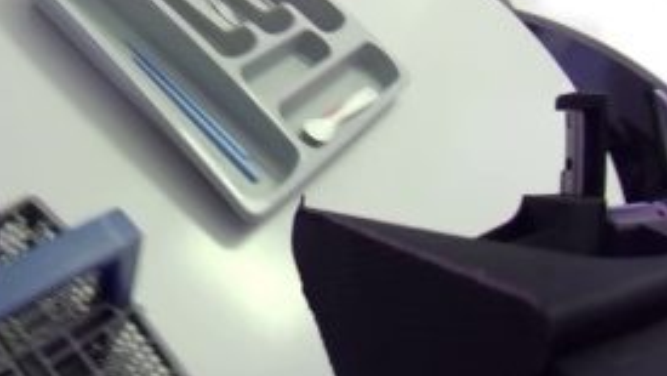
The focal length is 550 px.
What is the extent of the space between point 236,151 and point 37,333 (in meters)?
0.283

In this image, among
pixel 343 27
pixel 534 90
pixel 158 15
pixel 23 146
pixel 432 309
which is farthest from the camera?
pixel 534 90

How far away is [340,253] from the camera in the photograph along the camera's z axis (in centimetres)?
9.5

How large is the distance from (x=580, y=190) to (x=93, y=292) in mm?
241

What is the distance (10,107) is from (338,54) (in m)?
0.332

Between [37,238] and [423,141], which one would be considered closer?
[37,238]

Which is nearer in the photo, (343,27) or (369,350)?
(369,350)

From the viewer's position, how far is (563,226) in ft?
0.744

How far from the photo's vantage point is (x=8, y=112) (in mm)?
410

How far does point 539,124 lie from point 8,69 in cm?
66.5

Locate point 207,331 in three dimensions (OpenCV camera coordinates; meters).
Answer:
(-0.088, 0.108, 0.396)

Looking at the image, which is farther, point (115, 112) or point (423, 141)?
point (423, 141)

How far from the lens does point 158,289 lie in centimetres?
39.5

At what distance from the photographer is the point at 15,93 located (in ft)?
1.391

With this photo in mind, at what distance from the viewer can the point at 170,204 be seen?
1.435ft

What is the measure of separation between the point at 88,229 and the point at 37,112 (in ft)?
1.011

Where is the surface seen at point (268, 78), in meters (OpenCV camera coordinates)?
(-0.065, -0.110, 0.546)

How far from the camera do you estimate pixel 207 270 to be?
422 millimetres

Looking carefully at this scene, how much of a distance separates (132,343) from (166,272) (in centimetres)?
15.6

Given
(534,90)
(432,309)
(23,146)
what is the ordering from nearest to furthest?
(432,309)
(23,146)
(534,90)

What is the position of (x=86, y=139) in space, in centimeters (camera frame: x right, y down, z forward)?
(-20.9, -3.8, 43.3)

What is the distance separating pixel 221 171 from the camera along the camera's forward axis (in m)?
0.432

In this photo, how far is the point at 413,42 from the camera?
71.6 cm
